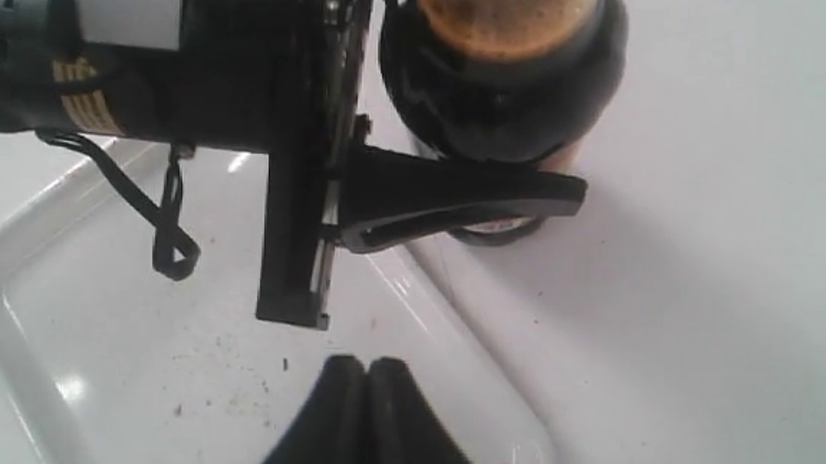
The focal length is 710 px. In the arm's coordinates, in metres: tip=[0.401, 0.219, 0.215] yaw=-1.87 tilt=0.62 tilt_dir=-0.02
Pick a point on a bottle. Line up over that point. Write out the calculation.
Bottle: at (504, 33)
Where the gripper would land: (438, 403)
Error right in the image ≈ 0.027 m
Error up in the image ≈ 0.079 m
Image right, in the arm's axes = (cos(yaw), sin(yaw)) = (cos(-1.87), sin(-1.87)) = (-0.295, -0.956)
Image up, in the arm's axes = (-sin(yaw), cos(yaw)) = (0.956, -0.295)
Move = error right × image right + error up × image up = 0.027 × (-0.295, -0.956) + 0.079 × (0.956, -0.295) = (0.068, -0.049) m
Goal = tip + move = (0.401, 0.219) + (0.068, -0.049) = (0.469, 0.170) m
Length of the move = √(0.068² + (-0.049)²) = 0.084 m
Lined up before moving (within 0.02 m)? 0.084 ≥ 0.02, so no
